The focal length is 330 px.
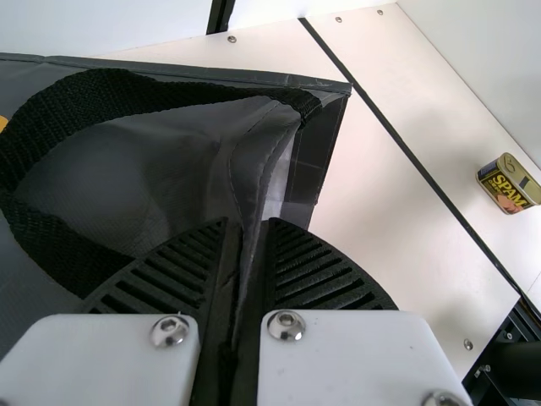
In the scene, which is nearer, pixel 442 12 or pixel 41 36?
pixel 41 36

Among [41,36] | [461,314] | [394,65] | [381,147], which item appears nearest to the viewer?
[41,36]

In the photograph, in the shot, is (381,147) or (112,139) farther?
(381,147)

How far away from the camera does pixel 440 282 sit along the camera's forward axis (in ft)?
1.500

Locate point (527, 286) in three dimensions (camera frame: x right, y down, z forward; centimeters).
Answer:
(40.6, 13.9, 51.4)

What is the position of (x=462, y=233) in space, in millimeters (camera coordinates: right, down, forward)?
(301, 56, 512)

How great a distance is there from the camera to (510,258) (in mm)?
528

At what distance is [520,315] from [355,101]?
16.40 inches

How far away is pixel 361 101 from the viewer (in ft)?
1.849

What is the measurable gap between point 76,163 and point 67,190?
1.04 inches

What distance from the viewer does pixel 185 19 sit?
461 millimetres

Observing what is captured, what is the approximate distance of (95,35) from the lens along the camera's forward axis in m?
0.402

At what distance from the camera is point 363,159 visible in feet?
1.658

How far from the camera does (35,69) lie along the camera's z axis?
363 mm

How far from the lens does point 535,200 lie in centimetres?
53.5

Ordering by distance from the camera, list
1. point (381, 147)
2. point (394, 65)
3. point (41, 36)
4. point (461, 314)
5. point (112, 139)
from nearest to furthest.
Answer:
point (112, 139), point (41, 36), point (461, 314), point (381, 147), point (394, 65)

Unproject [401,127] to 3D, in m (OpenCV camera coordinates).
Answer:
(0.227, -0.123, 0.571)

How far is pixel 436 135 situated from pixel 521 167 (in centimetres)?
15.1

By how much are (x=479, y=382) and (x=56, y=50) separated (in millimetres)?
672

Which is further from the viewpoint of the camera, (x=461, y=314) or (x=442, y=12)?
(x=442, y=12)

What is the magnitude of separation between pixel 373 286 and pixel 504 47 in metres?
0.764

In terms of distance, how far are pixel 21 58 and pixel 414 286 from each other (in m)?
0.551

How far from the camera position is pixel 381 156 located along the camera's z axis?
1.715 feet
